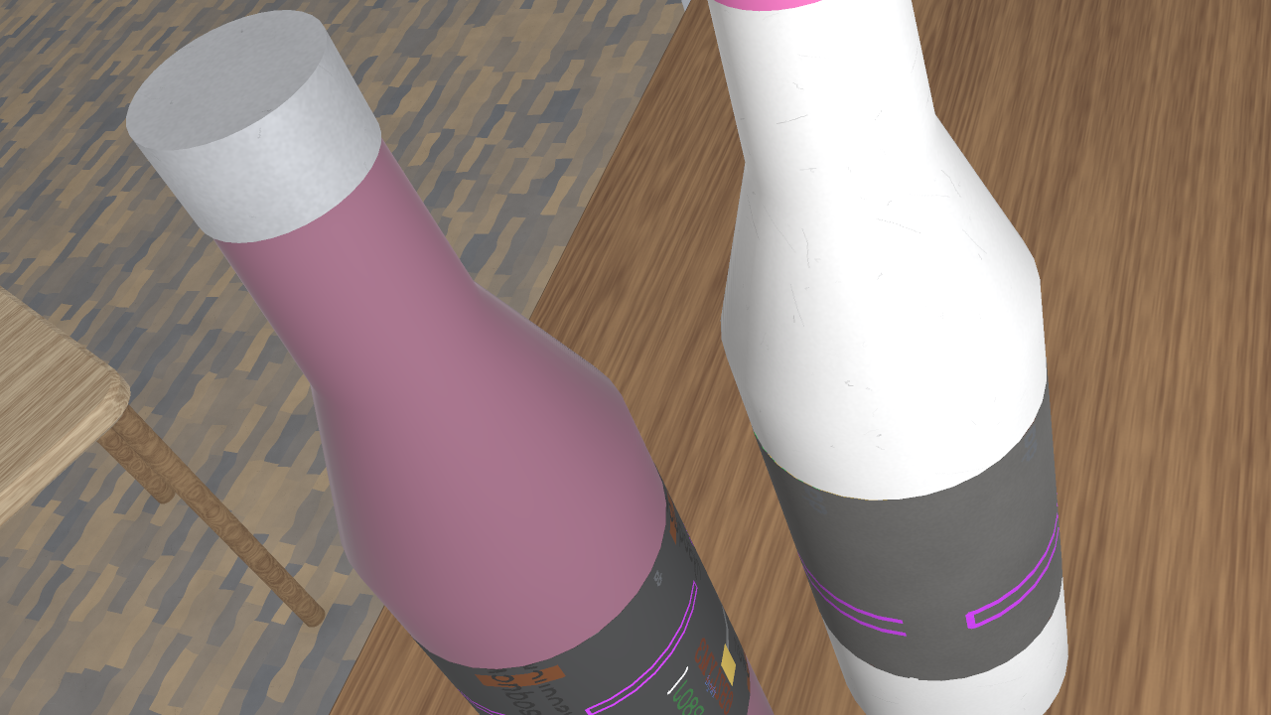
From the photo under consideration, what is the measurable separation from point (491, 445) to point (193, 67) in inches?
2.90

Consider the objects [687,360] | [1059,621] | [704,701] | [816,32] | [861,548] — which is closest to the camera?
[816,32]

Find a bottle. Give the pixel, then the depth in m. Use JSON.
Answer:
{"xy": [440, 401], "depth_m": 0.196}

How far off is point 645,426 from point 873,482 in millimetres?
190

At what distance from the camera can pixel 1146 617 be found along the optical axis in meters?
0.32

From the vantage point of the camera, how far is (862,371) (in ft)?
0.69

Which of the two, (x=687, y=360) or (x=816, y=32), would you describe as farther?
(x=687, y=360)

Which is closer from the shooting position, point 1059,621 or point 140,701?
point 1059,621

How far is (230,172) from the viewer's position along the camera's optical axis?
0.16 meters

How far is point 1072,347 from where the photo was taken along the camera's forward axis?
383 millimetres

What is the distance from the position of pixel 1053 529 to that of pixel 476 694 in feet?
0.42

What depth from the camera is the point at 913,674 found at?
0.931 ft

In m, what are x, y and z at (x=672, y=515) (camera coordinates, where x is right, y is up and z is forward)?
(0.008, -0.032, 0.248)

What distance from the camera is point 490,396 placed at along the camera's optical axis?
201mm

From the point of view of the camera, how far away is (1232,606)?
315 mm

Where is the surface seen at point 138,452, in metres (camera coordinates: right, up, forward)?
(-0.520, -0.099, 1.284)

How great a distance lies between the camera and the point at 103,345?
2.08 meters
